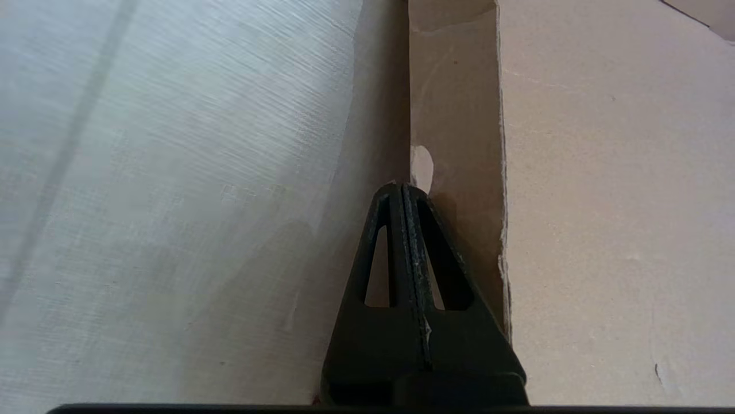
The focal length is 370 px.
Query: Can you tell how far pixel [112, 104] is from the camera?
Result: 16.6 cm
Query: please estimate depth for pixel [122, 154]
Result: 16.3 cm
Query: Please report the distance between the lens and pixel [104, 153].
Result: 16.1 cm
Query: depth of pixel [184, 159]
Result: 16.6 cm
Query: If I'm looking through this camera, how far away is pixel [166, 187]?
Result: 16.4 cm
